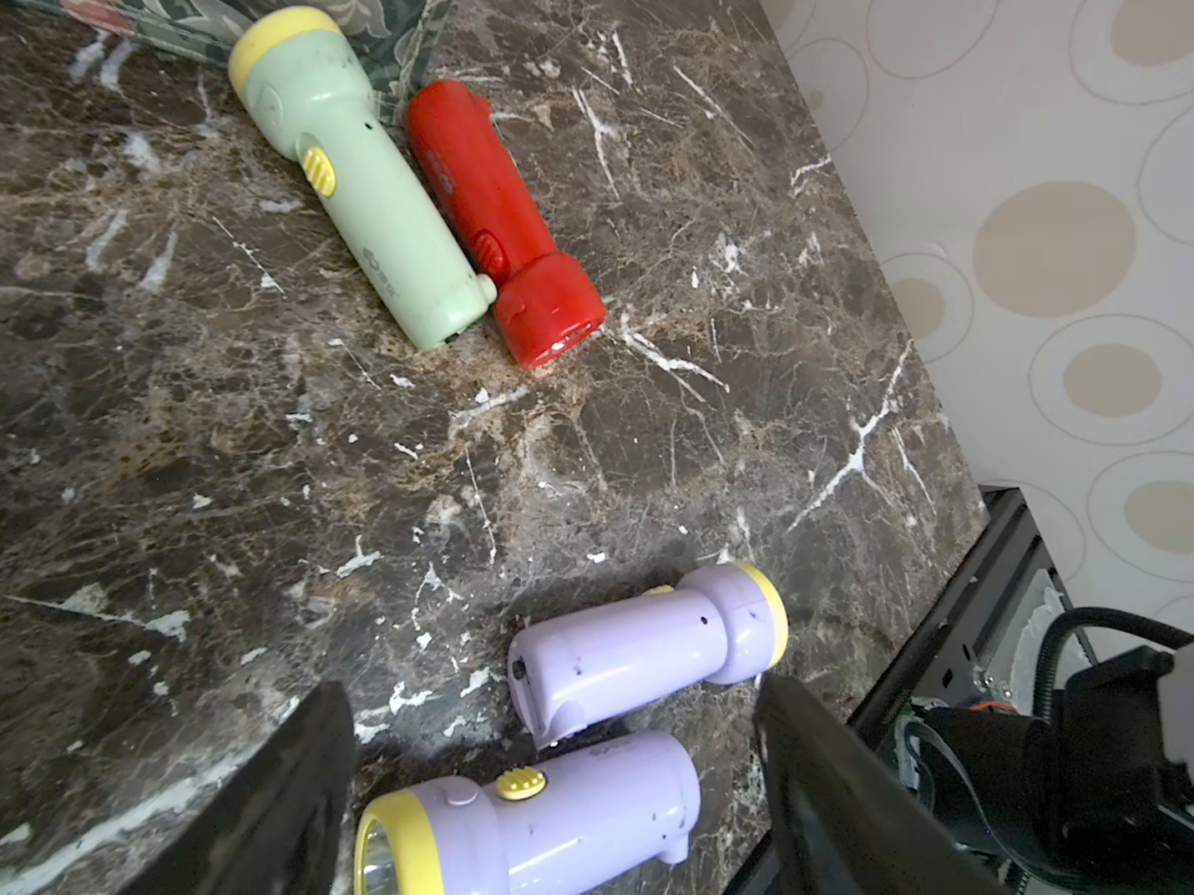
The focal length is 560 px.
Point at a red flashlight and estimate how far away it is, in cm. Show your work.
Position in the image: (496, 213)
Opposite edges: (425, 88), (569, 349)
Size in the image = sqrt((569 - 425)^2 + (349 - 88)^2) = 298 px
True size: about 12.3 cm
Distance = focal length * true size / size in the image = 560 * 12.3 / 298 = 23.1 cm
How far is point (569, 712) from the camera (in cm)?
19.3
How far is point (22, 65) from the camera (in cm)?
18.9
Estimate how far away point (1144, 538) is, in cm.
47.1
